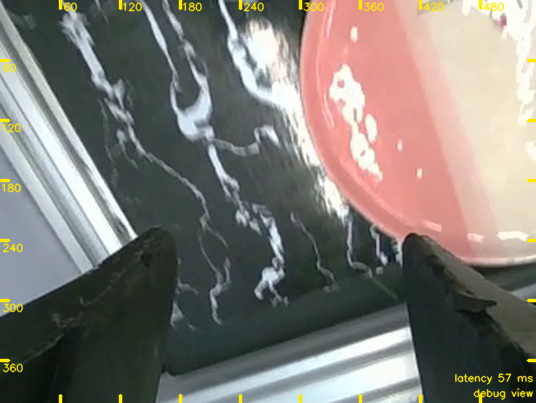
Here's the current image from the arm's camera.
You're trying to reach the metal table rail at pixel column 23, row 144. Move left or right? left
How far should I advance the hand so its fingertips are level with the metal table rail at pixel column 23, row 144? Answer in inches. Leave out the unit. 5.5
